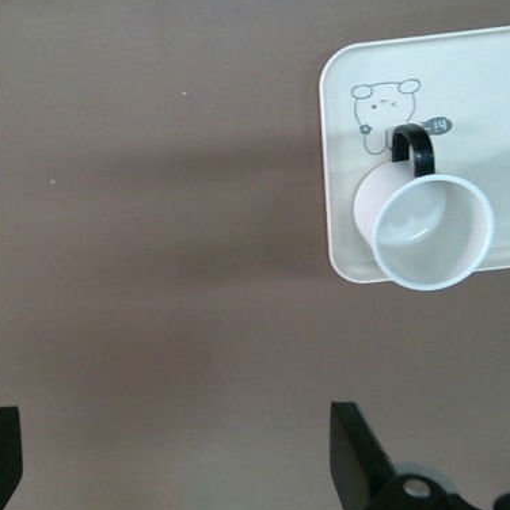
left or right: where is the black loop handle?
right
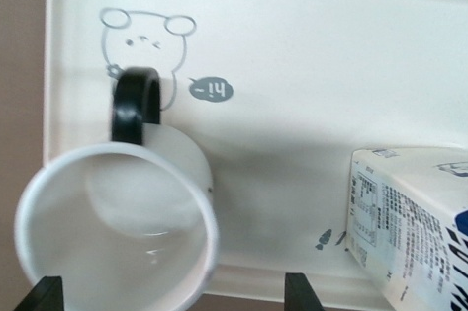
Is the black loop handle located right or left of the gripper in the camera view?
left
